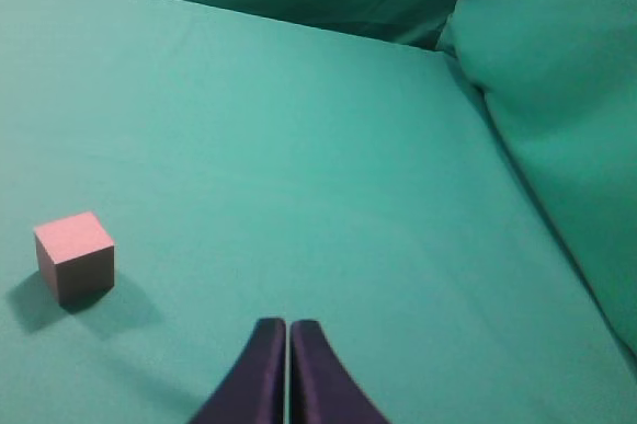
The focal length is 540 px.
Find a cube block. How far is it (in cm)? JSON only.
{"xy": [75, 255], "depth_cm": 26.1}
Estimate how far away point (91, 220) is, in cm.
28.2
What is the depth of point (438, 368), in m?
0.28
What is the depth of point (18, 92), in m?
0.43
